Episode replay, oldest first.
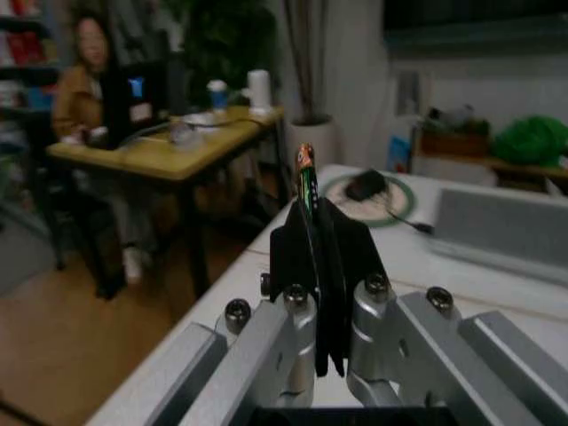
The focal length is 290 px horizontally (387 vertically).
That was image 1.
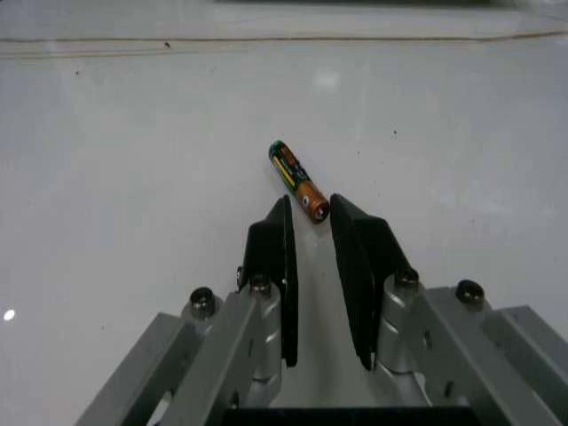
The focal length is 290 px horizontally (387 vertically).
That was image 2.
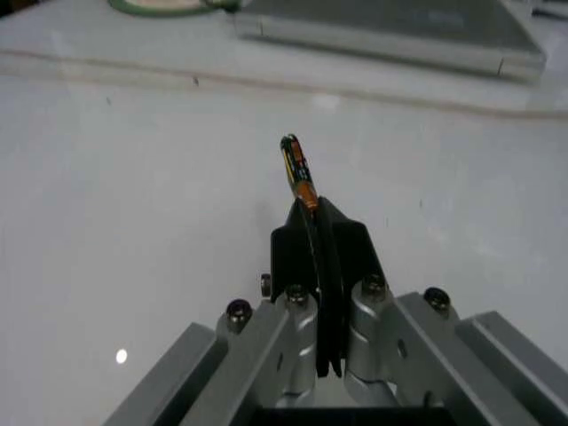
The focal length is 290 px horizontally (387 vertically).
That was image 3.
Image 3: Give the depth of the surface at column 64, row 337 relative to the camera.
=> 13 centimetres
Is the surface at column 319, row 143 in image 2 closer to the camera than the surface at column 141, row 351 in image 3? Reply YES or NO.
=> NO
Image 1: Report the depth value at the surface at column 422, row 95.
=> 166 centimetres
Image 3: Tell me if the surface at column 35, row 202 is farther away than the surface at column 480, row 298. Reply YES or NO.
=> YES
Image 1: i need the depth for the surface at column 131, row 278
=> 161 centimetres
